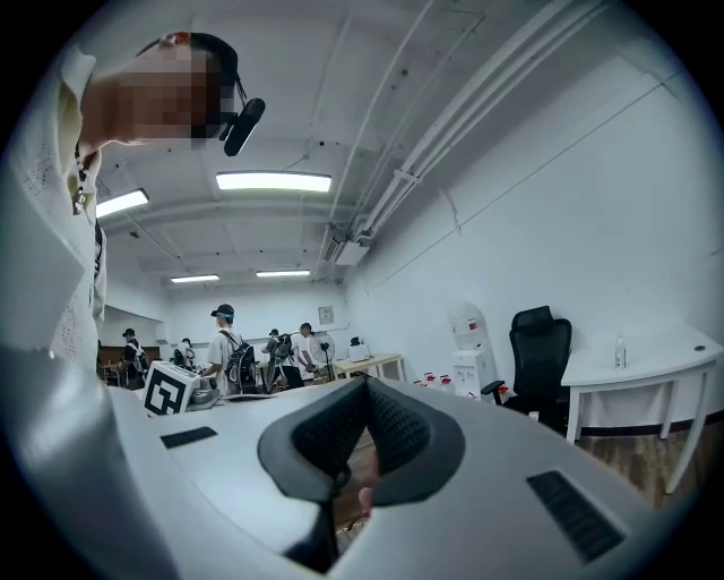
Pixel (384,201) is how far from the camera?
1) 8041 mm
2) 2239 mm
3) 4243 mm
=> 2
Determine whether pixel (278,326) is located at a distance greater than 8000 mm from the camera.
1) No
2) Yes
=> 1
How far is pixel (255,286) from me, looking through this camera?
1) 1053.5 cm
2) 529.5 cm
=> 2
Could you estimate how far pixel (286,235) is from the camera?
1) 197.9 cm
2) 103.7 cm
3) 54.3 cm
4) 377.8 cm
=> 4
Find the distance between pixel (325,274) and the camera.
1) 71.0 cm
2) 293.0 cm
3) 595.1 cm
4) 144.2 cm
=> 3
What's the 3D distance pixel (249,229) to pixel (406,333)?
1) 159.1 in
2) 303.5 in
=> 1
